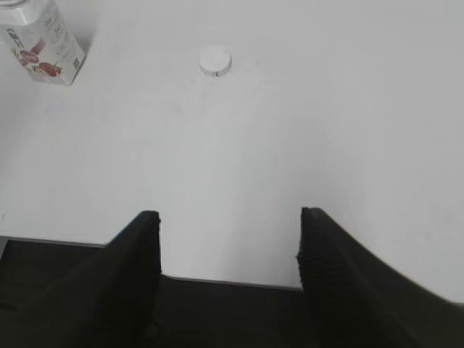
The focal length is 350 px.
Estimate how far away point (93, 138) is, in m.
0.409
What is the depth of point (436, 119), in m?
0.403
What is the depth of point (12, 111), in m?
0.429
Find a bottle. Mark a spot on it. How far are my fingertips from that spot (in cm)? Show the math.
Where the fingertips would meet: at (230, 235), depth ≈ 12.1 cm
Bottle: at (47, 50), depth ≈ 39.6 cm
Ahead = object depth − fingertip depth = 39.6 − 12.1 = 27.5 cm
Right of the fingertips ≈ -20.4 cm
Down from the fingertips ≈ -14.7 cm
Distance = √(ahead² + right² + down²) = √(27.5² + (-20.4)² + (-14.7)²) = 37.3 cm
